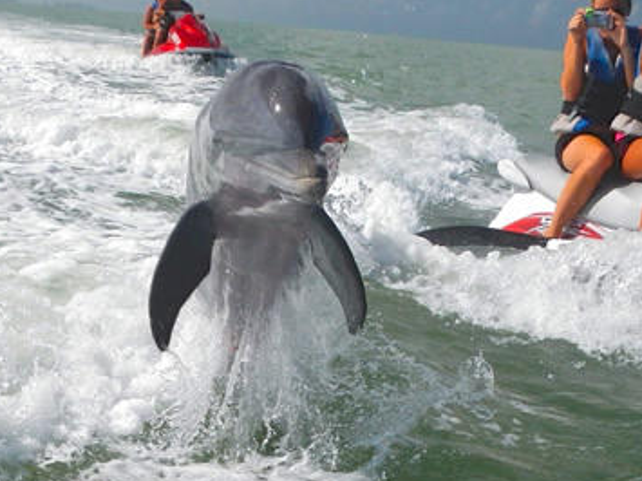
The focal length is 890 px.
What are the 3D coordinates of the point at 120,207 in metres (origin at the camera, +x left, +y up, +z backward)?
(1.41, 0.23, -6.28)

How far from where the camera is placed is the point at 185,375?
3041 mm

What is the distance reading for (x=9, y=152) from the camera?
7.74 metres

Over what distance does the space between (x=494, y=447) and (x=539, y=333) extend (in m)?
1.43

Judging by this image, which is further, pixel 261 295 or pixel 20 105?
pixel 20 105

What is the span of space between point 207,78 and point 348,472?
13392 mm

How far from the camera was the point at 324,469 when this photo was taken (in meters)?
2.73

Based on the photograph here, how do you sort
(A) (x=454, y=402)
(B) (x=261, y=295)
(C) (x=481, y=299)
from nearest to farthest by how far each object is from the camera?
(B) (x=261, y=295)
(A) (x=454, y=402)
(C) (x=481, y=299)

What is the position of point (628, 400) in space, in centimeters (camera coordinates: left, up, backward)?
(-124, -64, -357)

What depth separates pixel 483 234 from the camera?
17.7 ft

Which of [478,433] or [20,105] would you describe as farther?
[20,105]

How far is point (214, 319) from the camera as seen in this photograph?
2.99 metres

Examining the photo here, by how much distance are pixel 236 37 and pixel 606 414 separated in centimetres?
4076

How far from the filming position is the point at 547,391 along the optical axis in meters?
3.62

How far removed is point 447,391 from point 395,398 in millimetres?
266

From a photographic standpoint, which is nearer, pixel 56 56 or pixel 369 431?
pixel 369 431

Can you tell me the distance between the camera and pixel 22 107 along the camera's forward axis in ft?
30.7

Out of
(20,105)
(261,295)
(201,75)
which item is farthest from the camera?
(201,75)

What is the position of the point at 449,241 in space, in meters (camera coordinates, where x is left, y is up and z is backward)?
(-0.79, -0.01, -5.49)

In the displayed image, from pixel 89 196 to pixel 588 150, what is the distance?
3.53 meters

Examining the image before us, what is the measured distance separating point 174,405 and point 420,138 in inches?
321

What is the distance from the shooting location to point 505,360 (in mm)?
3951

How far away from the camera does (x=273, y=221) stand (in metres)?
2.61
